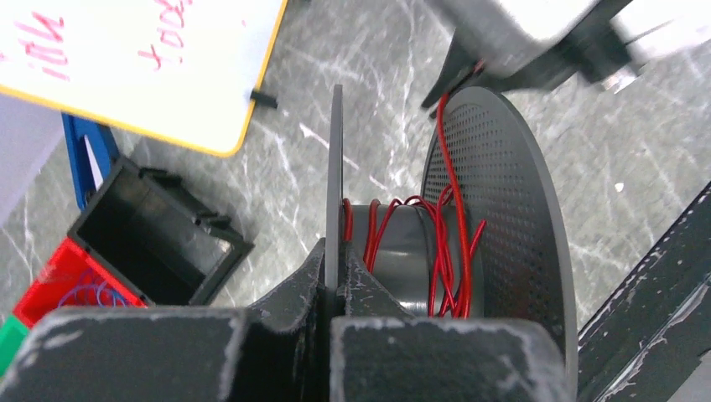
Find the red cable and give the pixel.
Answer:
(446, 235)

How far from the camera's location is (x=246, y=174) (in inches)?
18.99

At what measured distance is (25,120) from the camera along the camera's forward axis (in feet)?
1.533

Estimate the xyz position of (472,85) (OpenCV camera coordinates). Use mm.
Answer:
(65, -66, 200)

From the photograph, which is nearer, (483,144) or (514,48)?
(514,48)

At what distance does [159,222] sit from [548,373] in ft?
1.789

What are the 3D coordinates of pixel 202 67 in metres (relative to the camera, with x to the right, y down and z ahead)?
(-0.170, -0.152, 0.401)

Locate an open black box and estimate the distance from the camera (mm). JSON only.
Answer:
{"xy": [160, 235], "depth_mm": 495}

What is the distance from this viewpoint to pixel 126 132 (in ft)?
1.651

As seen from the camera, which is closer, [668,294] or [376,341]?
[376,341]

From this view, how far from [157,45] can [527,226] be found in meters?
0.395

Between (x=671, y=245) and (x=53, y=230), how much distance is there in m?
0.814

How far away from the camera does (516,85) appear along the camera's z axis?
0.178m

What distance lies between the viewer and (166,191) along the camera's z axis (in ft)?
1.364

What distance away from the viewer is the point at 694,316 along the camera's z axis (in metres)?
0.414

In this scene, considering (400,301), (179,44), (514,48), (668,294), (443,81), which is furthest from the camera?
(668,294)

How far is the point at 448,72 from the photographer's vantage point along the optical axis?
0.206 m

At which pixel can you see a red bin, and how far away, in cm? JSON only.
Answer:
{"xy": [63, 286], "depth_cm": 46.0}

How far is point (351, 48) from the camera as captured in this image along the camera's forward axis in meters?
0.465

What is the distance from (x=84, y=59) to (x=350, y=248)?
349 millimetres
